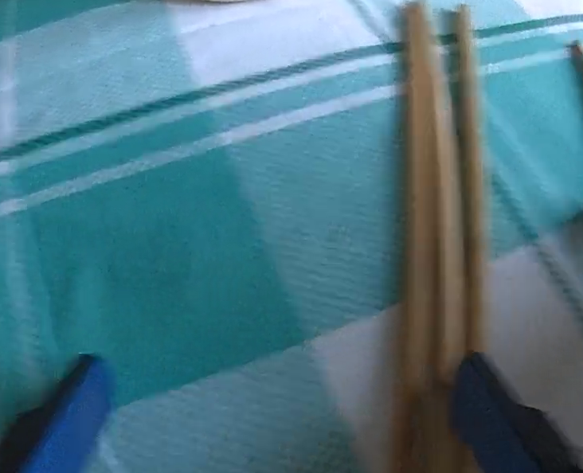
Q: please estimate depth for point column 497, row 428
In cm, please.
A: That's 8.6 cm.
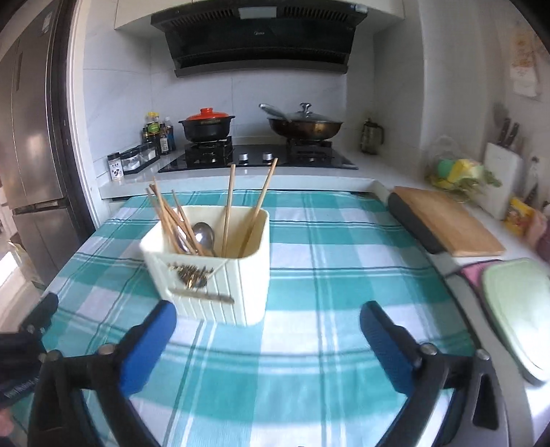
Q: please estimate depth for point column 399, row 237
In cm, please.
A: That's 48.6 cm.
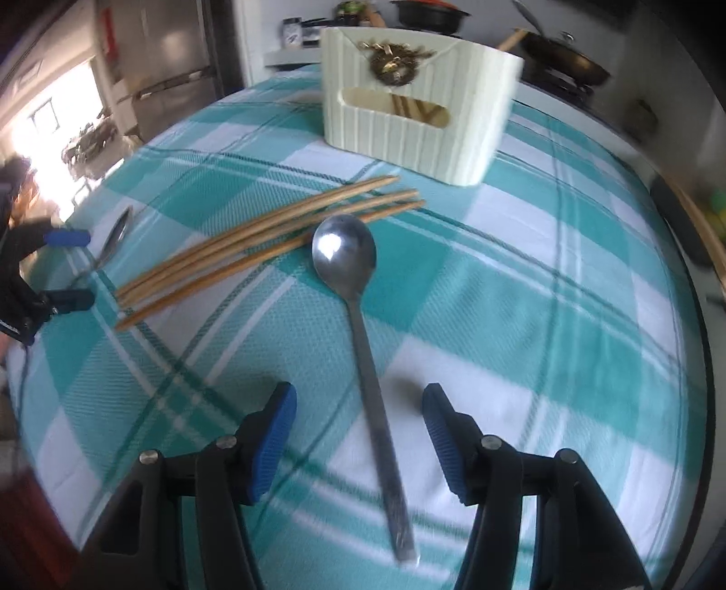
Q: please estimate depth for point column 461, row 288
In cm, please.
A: That's 15.3 cm.
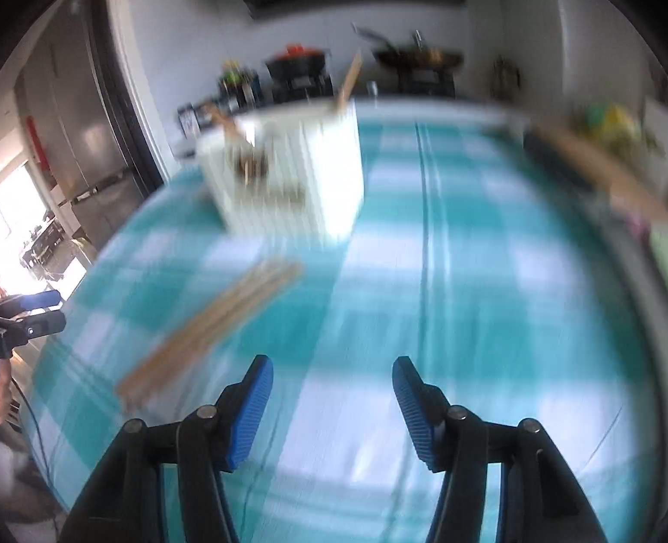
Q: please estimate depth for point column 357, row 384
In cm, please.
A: That's 17.1 cm.
